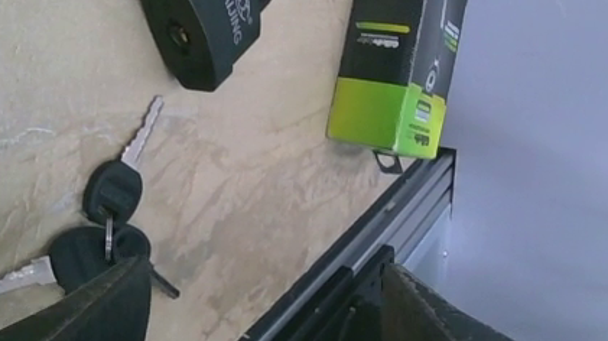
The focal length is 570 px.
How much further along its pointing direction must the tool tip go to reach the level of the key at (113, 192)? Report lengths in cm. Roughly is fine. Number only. 8
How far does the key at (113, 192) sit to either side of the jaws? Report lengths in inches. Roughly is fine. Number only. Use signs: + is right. -3
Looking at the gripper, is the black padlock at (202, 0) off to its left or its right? left
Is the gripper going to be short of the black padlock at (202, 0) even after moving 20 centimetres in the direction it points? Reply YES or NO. NO.
